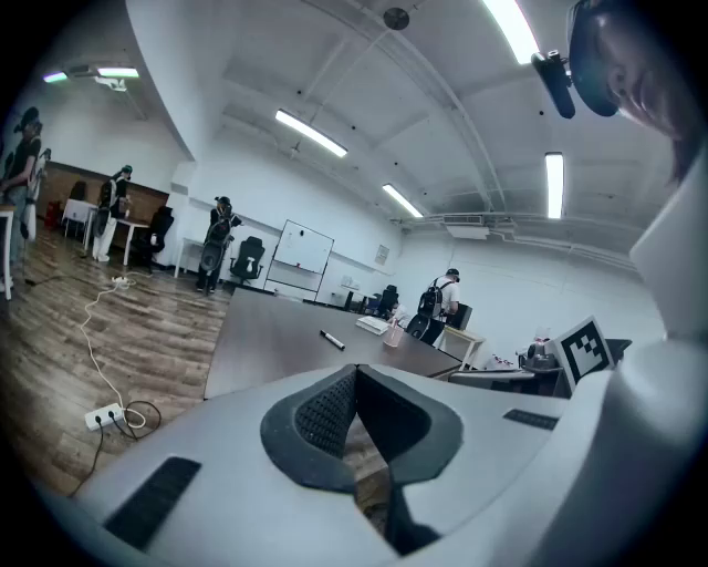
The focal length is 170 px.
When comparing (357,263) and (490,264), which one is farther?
(357,263)

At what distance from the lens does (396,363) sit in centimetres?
65.4

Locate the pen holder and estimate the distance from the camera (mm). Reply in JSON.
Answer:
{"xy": [393, 333], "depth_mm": 858}

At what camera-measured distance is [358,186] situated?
151.24 inches

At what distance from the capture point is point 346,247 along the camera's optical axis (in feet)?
14.296

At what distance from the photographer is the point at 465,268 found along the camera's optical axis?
3.669m

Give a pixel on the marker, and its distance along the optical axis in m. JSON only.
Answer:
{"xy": [333, 340], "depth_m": 0.659}

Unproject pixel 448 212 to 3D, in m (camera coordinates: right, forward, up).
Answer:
(2.386, 3.813, 1.821)

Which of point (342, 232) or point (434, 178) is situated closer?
point (434, 178)

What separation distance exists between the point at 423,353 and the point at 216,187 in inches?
163.93

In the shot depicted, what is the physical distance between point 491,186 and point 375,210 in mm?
3003

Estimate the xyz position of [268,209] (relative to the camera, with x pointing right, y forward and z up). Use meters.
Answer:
(-1.855, 3.148, 1.542)

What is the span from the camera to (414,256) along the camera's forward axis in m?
4.942

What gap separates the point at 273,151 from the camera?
2861 millimetres

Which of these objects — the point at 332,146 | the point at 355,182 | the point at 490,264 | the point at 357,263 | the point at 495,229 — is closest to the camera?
the point at 332,146

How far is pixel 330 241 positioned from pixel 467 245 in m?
3.436

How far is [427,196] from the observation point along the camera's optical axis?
11.762ft

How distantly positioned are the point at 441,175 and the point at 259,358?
3835mm

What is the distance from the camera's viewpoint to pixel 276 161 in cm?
295.1
